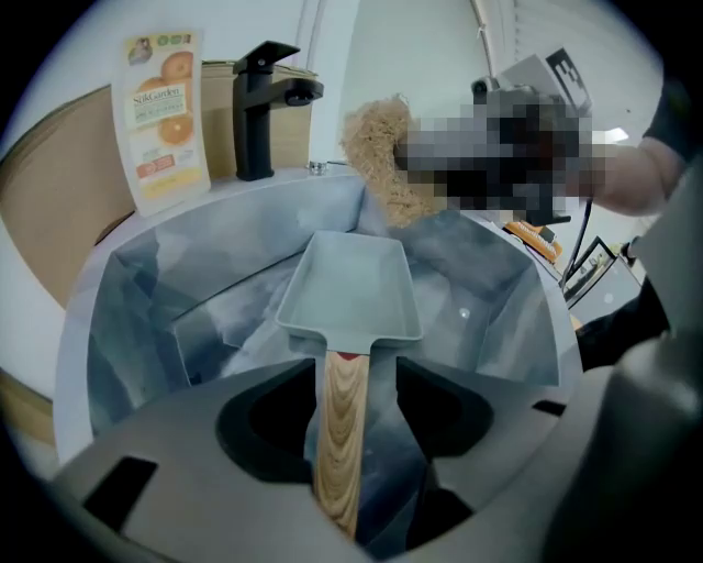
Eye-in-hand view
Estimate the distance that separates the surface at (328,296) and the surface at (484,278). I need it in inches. Just about 10.6 inches.
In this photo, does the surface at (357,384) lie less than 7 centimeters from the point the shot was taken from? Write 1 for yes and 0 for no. 0
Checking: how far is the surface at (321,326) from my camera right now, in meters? Looks like 0.202 meters.
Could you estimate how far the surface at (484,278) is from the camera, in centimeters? Roughly 24.9 centimeters.
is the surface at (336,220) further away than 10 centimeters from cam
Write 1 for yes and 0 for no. 1
